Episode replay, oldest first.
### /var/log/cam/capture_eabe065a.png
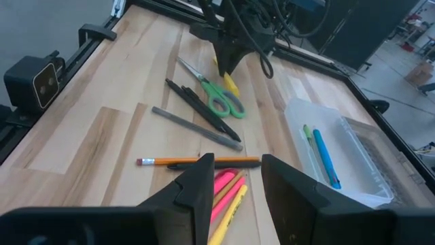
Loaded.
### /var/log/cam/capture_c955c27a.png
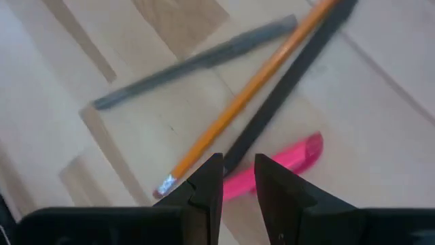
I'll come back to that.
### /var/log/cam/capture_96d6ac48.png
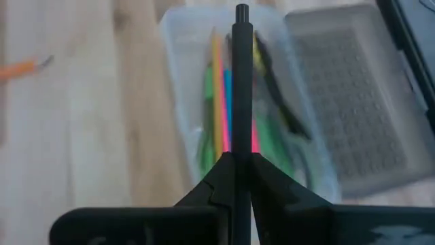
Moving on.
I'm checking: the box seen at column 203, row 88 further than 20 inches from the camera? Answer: no
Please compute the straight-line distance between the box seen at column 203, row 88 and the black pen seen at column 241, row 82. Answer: 5 inches
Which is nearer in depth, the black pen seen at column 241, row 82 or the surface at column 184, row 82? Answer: the black pen seen at column 241, row 82
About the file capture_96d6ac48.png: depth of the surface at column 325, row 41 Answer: 11 inches
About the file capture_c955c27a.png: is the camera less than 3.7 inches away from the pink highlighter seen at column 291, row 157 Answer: no
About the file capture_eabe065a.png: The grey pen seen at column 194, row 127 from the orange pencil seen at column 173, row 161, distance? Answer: 3 inches
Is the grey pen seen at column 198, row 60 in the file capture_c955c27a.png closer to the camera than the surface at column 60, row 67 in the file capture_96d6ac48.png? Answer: yes
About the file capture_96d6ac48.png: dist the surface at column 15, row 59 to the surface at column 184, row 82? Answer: 6 inches
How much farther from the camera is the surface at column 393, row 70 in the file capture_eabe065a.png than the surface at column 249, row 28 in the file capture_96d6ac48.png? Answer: 181 inches
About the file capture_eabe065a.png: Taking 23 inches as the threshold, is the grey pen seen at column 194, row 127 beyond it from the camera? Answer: no
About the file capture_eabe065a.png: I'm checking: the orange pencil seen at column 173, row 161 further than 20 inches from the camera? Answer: no
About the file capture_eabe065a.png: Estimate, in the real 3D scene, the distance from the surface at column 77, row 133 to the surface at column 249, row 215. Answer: 9 inches
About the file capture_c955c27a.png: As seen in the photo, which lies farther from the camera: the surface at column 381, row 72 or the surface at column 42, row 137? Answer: the surface at column 42, row 137
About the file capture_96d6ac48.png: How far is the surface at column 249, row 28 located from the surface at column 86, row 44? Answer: 7 inches
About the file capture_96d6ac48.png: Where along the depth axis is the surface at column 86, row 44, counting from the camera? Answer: 8 inches
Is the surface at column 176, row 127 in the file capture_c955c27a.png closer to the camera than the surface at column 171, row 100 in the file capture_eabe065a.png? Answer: yes
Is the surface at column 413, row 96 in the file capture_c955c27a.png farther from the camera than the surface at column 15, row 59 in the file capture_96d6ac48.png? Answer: no
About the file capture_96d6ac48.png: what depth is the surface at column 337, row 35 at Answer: 11 inches
